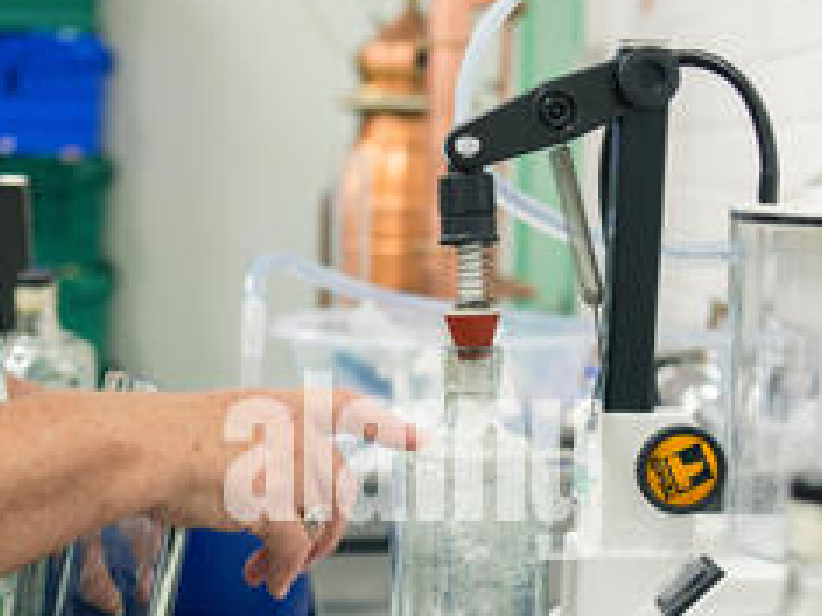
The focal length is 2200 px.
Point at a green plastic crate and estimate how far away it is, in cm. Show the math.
Pixel: (61, 204)
Edge pixels: (22, 159), (103, 257)
Apparent span = √((103 − 22)² + (257 − 159)²) = 127 px
Actual span ≈ 20.3 cm
Distance = focal length × actual span ÷ apparent span = 2200 × 20.3 ÷ 127 = 351.7 cm
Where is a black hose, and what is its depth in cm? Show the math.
Pixel: (750, 110)
Edge pixels: (701, 50), (778, 201)
Apparent span = √((778 − 701)² + (201 − 50)²) = 169 px
Actual span ≈ 9.9 cm
Distance = focal length × actual span ÷ apparent span = 2200 × 9.9 ÷ 169 = 128.9 cm
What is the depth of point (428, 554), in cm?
122.8
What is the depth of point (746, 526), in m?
1.267
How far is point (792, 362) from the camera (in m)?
1.304
